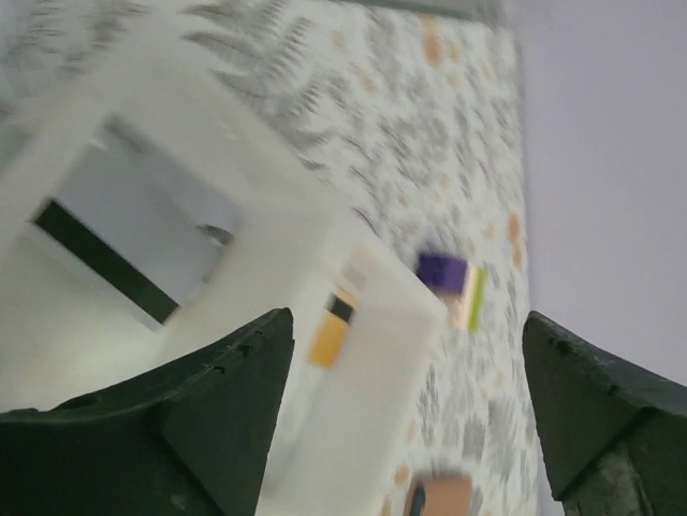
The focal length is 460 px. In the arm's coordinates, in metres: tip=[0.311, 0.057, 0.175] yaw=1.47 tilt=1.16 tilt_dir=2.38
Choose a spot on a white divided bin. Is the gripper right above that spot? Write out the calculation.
White divided bin: at (49, 339)
Spot straight below the gripper: (170, 287)
Offset right in the picture ~ -0.051 m
Offset up in the picture ~ -0.017 m
Picture right, in the arm's axes = (cos(yaw), sin(yaw)) = (cos(1.47), sin(1.47)) = (0.101, 0.995)
Picture up, in the arm's axes = (-sin(yaw), cos(yaw)) = (-0.995, 0.101)
Move = offset right * picture right + offset up * picture up = -0.051 * (0.101, 0.995) + (-0.017) * (-0.995, 0.101) = (0.012, -0.052) m
Goal = tip + move = (0.311, 0.057) + (0.012, -0.052) = (0.323, 0.005) m
Distance to move = sqrt(0.012**2 + (-0.052)**2) = 0.053 m
Lined up (within 0.02 m)? 0.053 >= 0.02, so no
